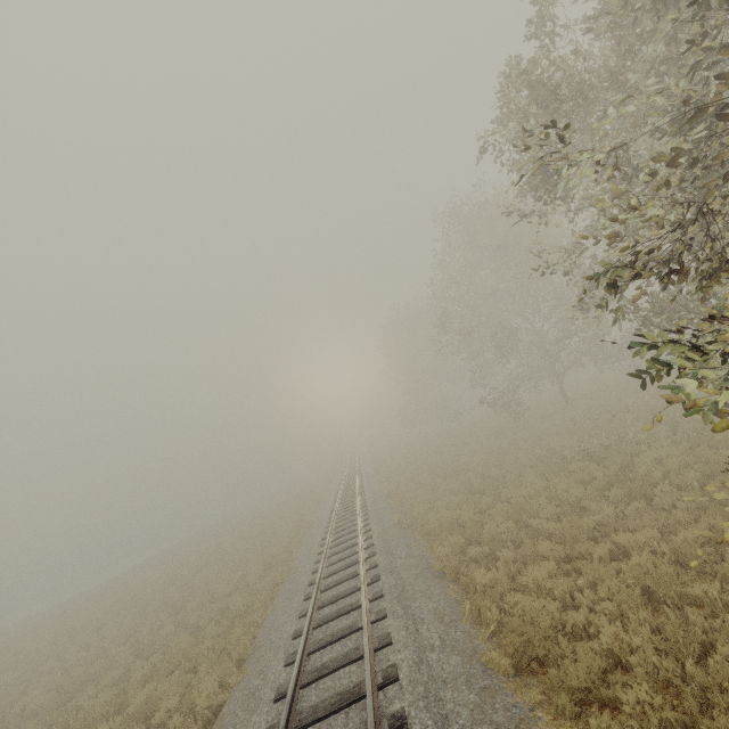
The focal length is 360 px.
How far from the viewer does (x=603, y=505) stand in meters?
9.84

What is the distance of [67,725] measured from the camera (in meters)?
10.5

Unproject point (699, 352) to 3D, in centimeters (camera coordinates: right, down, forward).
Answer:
(333, -12, 362)

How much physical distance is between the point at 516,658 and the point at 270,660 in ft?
20.3

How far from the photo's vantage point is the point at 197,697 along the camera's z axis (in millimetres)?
8852

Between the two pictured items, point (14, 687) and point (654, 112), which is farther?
point (14, 687)

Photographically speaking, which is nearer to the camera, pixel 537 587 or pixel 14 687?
pixel 537 587

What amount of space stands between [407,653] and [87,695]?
12019 mm

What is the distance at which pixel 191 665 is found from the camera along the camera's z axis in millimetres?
11078

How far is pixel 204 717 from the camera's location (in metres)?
8.31

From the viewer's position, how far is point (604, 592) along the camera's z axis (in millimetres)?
6617

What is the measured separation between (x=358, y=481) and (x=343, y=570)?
20.3 meters

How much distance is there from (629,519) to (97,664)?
19.5 metres

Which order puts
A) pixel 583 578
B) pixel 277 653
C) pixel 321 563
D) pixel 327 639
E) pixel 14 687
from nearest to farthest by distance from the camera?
1. pixel 583 578
2. pixel 327 639
3. pixel 277 653
4. pixel 321 563
5. pixel 14 687

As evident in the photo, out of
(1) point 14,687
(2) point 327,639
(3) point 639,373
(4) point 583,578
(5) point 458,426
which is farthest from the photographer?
(5) point 458,426

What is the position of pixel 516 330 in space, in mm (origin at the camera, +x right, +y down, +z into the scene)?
(10254, -2266, 24578)

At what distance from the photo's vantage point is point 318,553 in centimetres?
1561

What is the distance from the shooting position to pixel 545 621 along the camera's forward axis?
21.1 feet

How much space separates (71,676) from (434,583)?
16659 millimetres

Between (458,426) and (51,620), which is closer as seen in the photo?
(51,620)

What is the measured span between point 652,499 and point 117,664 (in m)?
18.8
